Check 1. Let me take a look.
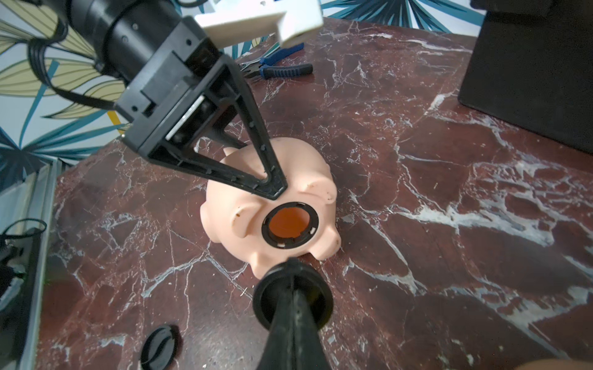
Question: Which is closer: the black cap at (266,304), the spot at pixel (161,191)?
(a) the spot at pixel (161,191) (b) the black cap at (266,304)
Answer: b

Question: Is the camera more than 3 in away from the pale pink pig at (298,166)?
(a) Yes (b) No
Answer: a

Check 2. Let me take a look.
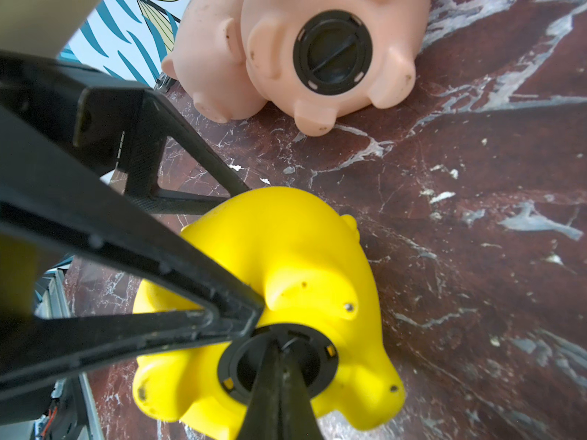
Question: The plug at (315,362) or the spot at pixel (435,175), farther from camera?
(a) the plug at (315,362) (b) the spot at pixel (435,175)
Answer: b

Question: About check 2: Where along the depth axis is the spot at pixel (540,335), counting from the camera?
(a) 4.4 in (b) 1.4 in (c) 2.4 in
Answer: a

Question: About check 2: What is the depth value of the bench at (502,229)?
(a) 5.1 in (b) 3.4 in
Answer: a

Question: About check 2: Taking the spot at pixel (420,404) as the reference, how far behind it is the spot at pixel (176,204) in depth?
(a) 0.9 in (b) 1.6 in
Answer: a

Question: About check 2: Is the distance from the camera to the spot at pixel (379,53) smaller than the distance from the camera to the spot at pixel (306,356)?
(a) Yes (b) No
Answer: b

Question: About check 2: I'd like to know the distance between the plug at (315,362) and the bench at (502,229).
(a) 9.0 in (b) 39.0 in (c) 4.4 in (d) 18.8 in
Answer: c

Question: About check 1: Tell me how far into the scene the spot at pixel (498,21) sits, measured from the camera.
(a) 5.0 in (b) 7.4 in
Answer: b

